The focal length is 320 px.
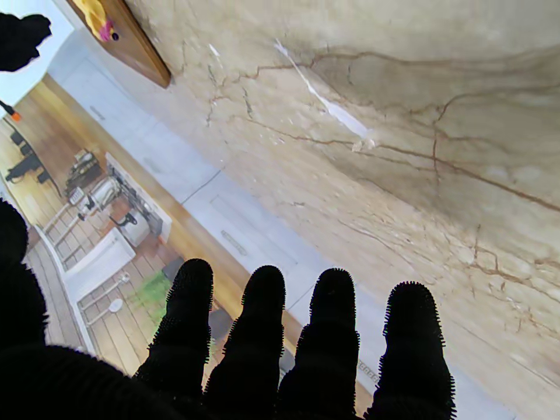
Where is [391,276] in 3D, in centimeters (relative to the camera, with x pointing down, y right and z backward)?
(7.6, 12.2, -37.6)

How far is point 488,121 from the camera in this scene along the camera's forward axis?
0.142 metres

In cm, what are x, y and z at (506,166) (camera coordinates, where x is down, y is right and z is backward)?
(-1.8, 9.6, -15.2)

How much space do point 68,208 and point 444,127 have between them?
89.8cm

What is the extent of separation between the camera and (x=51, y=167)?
0.868m

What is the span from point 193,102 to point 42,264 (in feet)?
2.029

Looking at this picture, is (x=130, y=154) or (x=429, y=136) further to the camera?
(x=130, y=154)

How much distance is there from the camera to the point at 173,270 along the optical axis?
2.103 ft

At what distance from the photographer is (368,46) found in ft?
0.517

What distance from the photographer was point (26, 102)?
99.5cm

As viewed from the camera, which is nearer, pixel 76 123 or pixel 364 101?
pixel 364 101

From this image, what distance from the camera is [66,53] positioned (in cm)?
102.4

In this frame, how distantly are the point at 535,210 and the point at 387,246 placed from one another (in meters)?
0.164

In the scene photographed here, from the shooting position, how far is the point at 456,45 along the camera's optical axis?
0.128 m

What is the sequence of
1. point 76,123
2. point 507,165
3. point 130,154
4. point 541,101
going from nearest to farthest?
point 541,101 → point 507,165 → point 130,154 → point 76,123

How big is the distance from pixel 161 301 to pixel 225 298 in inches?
5.31

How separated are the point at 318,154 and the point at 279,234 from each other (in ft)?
1.183

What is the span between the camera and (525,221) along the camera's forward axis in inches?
6.58

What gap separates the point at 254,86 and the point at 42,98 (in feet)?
3.593

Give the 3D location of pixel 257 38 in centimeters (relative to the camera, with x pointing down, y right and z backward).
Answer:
(-11.5, -1.6, -21.8)

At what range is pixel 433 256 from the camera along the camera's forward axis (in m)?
0.264

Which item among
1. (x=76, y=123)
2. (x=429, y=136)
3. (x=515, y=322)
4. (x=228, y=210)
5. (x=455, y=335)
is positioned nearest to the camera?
(x=429, y=136)
